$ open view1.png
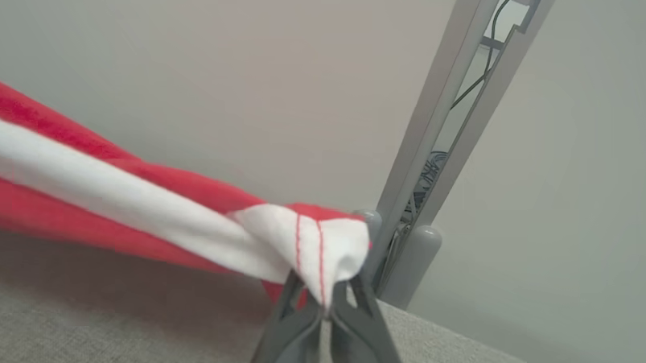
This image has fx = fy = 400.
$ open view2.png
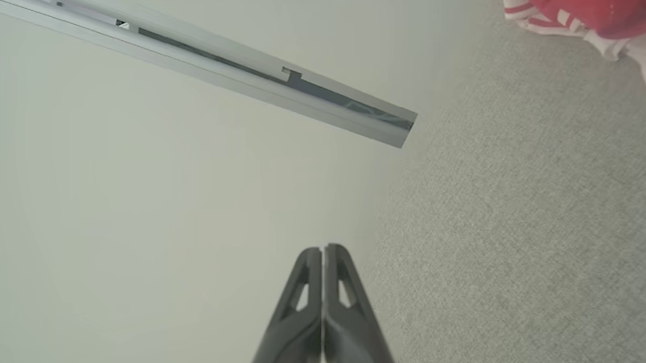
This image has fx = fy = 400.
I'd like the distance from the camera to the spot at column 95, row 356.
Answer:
84.8 cm
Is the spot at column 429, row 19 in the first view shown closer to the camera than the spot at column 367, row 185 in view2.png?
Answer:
Yes
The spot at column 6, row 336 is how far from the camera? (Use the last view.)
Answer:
81.5 cm
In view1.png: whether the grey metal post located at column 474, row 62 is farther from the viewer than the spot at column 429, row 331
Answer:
Yes
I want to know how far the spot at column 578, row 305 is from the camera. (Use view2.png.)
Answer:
16.0 cm
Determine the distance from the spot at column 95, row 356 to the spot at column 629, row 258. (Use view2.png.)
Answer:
100.8 cm
